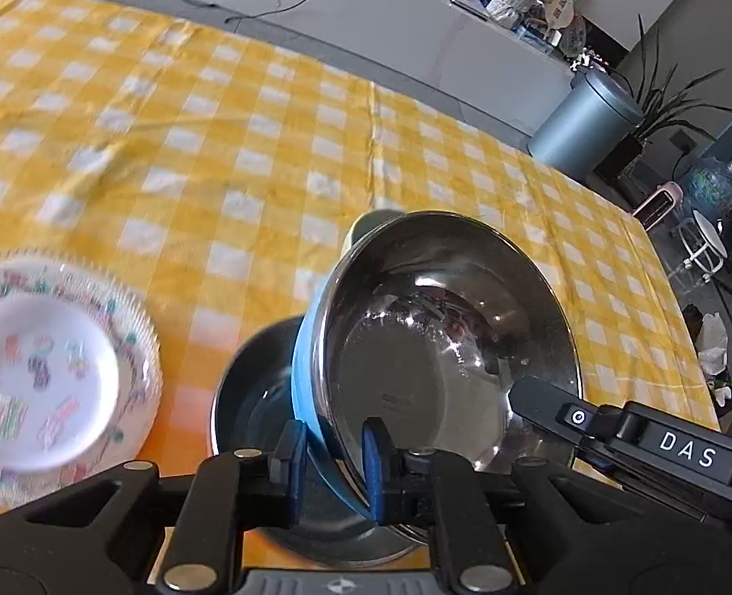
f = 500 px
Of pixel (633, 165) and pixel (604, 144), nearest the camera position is pixel (604, 144).
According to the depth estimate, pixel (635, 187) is 1.92 m from the camera.
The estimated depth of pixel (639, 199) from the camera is 1.85 m.
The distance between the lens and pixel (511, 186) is 0.57 m.
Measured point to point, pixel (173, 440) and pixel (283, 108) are 0.33 m apart.
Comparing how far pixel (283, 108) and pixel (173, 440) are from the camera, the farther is pixel (283, 108).
